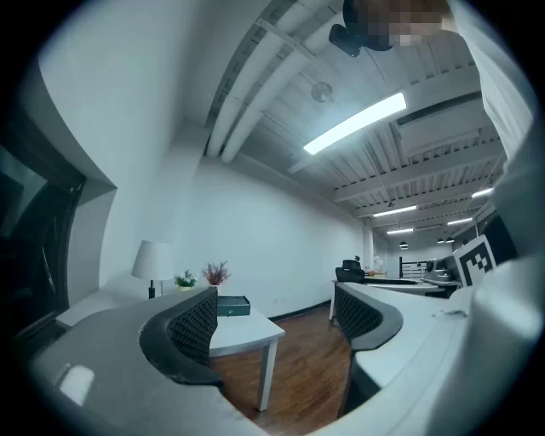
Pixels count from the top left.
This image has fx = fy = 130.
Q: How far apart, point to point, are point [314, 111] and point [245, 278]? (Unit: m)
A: 2.43 m
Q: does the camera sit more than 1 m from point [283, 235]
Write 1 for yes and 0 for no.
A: 1
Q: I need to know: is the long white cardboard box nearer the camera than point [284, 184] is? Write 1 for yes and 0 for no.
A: I can't spot any long white cardboard box.
